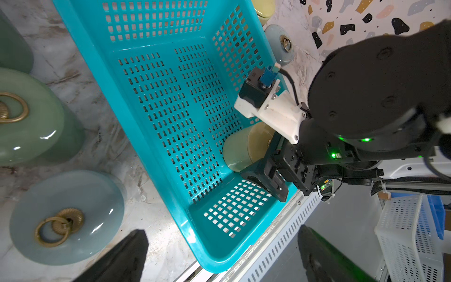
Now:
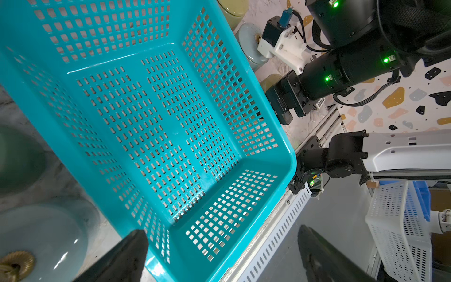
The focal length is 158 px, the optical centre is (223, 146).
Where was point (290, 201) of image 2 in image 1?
[301, 201]
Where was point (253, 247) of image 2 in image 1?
[263, 240]
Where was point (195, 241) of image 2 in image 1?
[215, 221]
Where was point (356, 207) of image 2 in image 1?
[366, 217]
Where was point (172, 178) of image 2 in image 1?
[194, 162]
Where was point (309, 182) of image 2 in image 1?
[320, 186]
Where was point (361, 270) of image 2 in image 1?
on the gripper
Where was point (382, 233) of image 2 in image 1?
[392, 246]
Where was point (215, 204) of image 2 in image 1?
[232, 191]
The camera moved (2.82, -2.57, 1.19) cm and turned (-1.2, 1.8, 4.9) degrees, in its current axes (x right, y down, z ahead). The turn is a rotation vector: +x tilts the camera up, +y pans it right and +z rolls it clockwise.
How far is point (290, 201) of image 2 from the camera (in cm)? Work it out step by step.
Match in image 1: (301, 201)
Lens distortion: small
Corrected for the turn = (301, 201) rotated by (1.2, -1.8, -4.9) degrees = (299, 190)
Parallax in y = 190 − 201 = -11 px
Pixels from centre = 190 − 146 = 44 px
Depth = (focal length × move down − pixels from centre × move ahead) / parallax = (158 × (-2.57) − 44 × 1.19) / (-11) = (-406.06 − 52.36) / (-11) = -458.42 / (-11) = 41.7 cm
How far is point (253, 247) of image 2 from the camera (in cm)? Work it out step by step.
Match in image 1: (263, 240)
Lens distortion: small, but non-square pixels can throw off triangulation
Depth ≈ 33.8 cm
